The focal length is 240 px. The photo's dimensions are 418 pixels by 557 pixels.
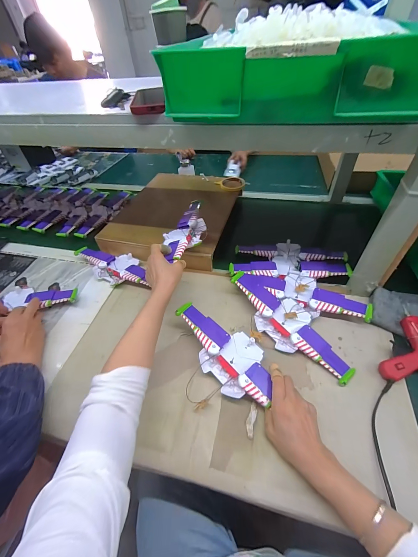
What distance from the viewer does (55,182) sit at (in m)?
1.098

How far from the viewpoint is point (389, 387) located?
41.8 centimetres

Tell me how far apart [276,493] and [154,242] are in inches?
24.09

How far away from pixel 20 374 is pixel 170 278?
306mm

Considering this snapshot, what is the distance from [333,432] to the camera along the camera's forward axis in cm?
38.8

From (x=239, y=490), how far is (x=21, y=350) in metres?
0.455

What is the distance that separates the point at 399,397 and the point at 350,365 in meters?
0.085

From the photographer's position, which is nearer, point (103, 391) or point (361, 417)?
point (103, 391)

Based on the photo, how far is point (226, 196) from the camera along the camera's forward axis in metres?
0.797

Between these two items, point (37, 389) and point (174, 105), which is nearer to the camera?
point (174, 105)

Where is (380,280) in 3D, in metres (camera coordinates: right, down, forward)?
(0.367, 0.004, 0.507)

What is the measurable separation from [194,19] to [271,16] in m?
1.974

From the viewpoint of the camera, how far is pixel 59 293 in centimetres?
60.5

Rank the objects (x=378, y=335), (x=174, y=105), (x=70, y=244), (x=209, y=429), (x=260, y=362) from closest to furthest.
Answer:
(x=174, y=105)
(x=209, y=429)
(x=260, y=362)
(x=378, y=335)
(x=70, y=244)

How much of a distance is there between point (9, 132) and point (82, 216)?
0.495 meters

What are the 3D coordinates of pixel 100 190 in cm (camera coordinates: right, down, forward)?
(-45.6, -36.9, 99.8)

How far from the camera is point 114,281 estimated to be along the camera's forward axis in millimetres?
625

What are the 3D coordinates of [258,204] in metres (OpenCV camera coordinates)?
(0.198, -0.295, 0.944)

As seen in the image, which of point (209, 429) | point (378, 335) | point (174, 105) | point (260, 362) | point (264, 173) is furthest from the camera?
point (264, 173)

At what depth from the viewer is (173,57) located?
31.0 centimetres

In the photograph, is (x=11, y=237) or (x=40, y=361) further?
(x=11, y=237)

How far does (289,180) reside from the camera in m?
0.977

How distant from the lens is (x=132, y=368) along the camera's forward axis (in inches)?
13.77
